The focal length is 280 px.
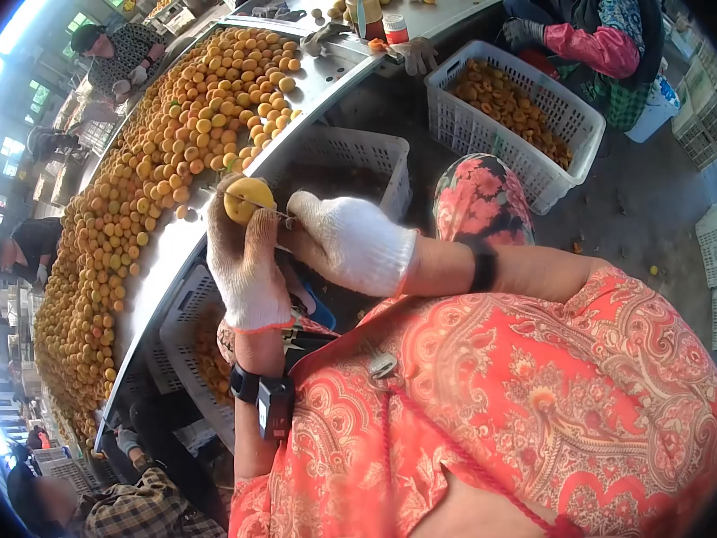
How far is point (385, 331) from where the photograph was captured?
252 millimetres

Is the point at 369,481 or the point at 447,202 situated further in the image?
the point at 447,202

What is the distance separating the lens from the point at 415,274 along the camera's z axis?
22.4 cm

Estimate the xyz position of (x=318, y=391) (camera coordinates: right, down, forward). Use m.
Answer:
(-0.035, 0.107, 0.222)

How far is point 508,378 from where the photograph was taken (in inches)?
5.58

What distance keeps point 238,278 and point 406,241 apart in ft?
0.479

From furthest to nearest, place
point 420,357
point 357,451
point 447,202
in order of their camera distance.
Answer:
point 447,202, point 420,357, point 357,451

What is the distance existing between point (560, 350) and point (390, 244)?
15.3 centimetres

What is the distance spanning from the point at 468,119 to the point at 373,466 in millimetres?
821

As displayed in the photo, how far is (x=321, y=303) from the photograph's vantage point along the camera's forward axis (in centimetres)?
87.8

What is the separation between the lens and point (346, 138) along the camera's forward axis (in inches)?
27.48

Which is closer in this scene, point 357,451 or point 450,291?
point 357,451

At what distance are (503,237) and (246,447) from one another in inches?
16.61

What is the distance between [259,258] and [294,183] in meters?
0.828

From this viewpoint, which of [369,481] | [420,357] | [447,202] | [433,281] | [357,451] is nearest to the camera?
[369,481]

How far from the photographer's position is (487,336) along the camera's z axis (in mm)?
175

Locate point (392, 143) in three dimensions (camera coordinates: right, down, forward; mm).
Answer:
(88, -319, 648)

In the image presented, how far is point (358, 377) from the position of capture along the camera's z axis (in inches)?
8.68

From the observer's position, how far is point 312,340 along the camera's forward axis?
46.3cm

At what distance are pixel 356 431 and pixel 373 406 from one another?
0.024 m

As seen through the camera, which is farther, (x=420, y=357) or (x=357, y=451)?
(x=420, y=357)

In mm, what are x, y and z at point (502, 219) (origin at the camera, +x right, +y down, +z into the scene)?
(203, -69, 345)

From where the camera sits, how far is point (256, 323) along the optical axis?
229 millimetres
